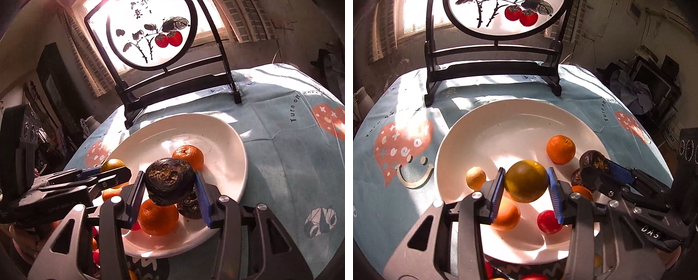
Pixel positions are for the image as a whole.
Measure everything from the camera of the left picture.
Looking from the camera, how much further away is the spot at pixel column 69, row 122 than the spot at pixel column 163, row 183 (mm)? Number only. 1256
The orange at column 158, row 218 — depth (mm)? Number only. 112
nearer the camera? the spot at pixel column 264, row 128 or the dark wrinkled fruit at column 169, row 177 dark wrinkled fruit at column 169, row 177
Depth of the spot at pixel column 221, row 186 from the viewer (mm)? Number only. 145
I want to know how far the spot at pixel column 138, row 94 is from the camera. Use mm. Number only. 1074
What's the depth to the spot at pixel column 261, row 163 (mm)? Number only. 146
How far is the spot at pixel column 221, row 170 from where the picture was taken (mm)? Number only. 164
